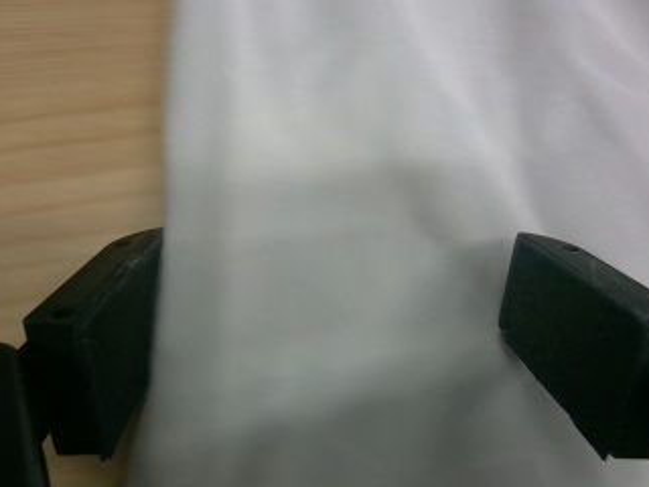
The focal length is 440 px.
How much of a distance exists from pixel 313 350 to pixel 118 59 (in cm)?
11.6

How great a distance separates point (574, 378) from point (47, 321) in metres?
0.09

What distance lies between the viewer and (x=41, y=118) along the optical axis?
0.424 feet

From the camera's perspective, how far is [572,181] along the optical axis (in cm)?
12.8

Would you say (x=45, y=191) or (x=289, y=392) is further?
(x=45, y=191)

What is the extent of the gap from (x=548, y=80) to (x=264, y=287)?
119 mm

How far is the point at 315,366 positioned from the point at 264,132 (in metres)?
0.06

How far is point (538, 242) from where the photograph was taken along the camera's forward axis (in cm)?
9.1

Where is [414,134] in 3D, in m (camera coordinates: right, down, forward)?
(0.026, -0.031, 0.129)

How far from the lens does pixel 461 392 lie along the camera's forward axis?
93 mm

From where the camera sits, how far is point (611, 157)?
0.434 feet

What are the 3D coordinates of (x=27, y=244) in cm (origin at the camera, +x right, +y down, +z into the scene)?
(-7.9, 0.0, 11.1)

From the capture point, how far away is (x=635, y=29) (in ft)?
0.54

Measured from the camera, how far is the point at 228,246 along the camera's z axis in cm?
9.9

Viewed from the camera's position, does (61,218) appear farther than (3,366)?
Yes

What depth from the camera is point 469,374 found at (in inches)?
3.74

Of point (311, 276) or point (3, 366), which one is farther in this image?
point (311, 276)

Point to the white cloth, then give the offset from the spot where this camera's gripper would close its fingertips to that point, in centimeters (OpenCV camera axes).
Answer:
(376, 203), offset (1.0, -1.8, 0.0)
